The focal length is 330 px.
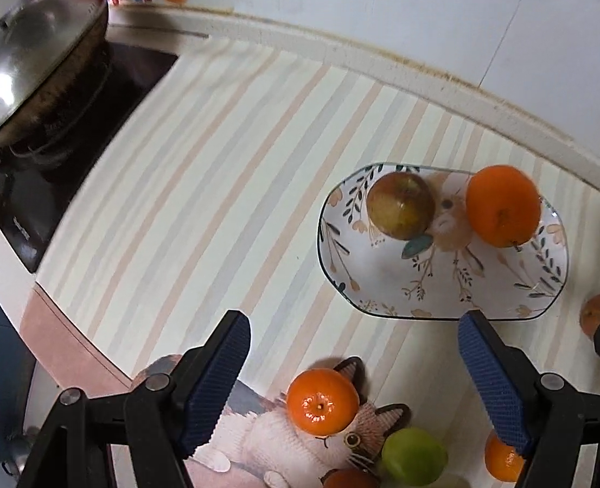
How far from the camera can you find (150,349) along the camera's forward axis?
0.326m

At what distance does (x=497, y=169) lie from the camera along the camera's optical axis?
27.1 cm

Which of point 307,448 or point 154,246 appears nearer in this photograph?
point 307,448

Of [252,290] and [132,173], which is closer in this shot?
[252,290]

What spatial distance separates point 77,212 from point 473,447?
557 millimetres

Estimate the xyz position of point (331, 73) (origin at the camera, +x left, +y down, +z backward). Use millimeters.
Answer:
(-37, -231, -409)

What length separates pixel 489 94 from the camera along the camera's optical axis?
12.93 inches

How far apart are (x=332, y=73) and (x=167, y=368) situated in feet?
1.368

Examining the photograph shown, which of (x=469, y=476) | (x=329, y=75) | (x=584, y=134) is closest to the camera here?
(x=469, y=476)

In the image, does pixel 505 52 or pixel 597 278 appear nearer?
pixel 505 52

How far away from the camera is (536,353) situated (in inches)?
10.98

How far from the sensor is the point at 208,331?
1.073 feet

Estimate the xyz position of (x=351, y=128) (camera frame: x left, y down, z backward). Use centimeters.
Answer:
(-6.0, -13.8, -37.9)

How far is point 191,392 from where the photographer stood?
78 millimetres

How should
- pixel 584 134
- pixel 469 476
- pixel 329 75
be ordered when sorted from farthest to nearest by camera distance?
pixel 329 75 → pixel 584 134 → pixel 469 476

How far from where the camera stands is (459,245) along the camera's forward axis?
1.043 feet

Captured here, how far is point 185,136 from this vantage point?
40.2 centimetres

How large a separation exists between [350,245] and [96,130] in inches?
16.45

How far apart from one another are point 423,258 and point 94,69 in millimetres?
511

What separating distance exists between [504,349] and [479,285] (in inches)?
10.00

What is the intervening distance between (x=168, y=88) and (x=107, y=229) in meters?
0.224

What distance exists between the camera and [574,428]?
0.152 feet

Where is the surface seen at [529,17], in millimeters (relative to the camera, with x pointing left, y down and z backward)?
(-213, -220, -207)
